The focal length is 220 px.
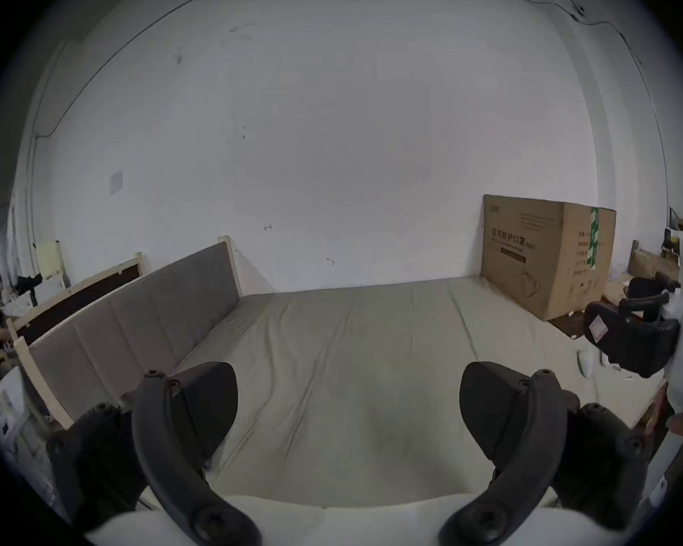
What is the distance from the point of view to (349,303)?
105.0 centimetres

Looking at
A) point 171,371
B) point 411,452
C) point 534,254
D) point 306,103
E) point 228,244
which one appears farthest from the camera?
point 228,244

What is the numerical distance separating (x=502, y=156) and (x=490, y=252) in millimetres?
606

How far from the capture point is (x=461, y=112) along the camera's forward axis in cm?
90.1

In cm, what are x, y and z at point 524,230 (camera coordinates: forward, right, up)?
(75.5, 82.3, 18.4)

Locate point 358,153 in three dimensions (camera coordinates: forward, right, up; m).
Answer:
(1.026, 0.086, 0.613)

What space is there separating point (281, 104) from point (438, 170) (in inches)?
36.72

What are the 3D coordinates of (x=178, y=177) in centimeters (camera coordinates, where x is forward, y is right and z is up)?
(105.4, -102.4, 58.2)

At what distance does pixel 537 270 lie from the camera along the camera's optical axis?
691 millimetres

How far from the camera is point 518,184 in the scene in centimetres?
101.3

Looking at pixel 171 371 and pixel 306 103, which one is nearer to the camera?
pixel 171 371

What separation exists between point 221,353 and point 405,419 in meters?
0.676

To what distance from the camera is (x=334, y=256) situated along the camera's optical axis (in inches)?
47.51

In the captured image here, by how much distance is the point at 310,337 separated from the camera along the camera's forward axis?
0.806 metres

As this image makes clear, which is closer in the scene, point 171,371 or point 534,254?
point 171,371

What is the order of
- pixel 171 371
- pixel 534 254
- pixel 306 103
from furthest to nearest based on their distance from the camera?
pixel 306 103
pixel 534 254
pixel 171 371

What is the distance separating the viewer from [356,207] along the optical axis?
111.7cm

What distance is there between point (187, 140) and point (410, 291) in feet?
5.255

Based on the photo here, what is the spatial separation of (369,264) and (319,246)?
297 millimetres

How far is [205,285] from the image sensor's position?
0.917 m

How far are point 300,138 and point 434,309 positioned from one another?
3.510 feet

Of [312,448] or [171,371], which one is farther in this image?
[171,371]

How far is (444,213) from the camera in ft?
3.640
